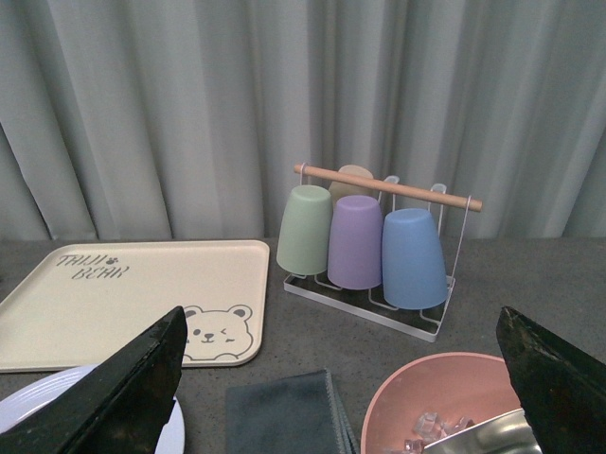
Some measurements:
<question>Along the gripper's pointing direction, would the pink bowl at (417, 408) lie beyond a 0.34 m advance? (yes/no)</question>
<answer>No.</answer>
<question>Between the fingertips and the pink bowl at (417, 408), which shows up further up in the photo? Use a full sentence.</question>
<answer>The fingertips are further up in the photo.</answer>
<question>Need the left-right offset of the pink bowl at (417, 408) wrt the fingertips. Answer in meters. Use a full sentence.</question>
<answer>The horizontal offset in the image from the tool tip to the pink bowl at (417, 408) is 0.096 m to the right.</answer>
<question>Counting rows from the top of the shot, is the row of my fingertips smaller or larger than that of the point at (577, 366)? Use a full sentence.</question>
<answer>The row number is smaller for the fingertips.</answer>
